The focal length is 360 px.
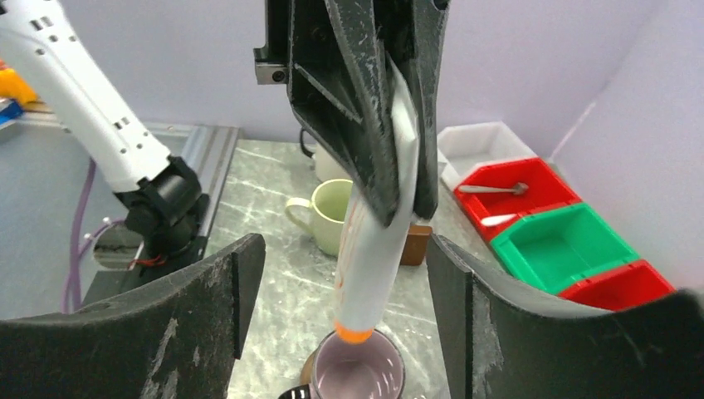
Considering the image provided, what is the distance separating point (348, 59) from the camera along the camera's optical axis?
0.396ft

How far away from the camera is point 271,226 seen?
1.914 feet

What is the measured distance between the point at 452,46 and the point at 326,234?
1.319 ft

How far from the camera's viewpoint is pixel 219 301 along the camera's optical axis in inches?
4.09

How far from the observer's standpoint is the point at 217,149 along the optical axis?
687 mm

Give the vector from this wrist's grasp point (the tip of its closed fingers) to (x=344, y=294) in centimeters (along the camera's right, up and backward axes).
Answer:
(-0.1, -3.0, -3.2)

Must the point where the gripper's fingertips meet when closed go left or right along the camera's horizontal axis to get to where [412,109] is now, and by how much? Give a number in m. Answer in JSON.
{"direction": "right", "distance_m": 0.025}

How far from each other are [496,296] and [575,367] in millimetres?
25

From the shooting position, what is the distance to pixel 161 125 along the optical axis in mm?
716

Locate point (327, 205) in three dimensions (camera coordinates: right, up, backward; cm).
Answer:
(-4.7, -1.2, -55.2)

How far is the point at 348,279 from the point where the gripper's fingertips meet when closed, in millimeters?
31

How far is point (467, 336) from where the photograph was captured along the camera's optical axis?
0.10 m

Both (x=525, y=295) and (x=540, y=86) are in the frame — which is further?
(x=540, y=86)

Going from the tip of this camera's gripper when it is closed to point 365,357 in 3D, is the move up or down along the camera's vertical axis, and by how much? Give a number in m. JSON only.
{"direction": "down", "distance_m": 0.160}

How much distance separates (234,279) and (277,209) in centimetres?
50.4

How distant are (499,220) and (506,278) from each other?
1.741 ft

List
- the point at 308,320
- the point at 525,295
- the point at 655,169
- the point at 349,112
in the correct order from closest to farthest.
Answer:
the point at 525,295 < the point at 349,112 < the point at 308,320 < the point at 655,169

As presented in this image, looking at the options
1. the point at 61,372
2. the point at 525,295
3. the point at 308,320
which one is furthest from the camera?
the point at 308,320

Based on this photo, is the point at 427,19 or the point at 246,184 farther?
the point at 246,184

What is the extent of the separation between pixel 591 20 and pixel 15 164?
1.01 m

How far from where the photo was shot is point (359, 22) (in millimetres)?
119

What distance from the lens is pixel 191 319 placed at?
0.282ft

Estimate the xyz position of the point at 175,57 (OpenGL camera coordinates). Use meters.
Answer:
(-0.321, 0.245, -0.627)

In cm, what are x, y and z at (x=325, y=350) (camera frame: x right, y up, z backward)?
(-3.4, -15.3, -36.1)

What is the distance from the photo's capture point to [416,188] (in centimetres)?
13.0

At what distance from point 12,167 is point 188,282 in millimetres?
734

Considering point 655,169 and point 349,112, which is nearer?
point 349,112
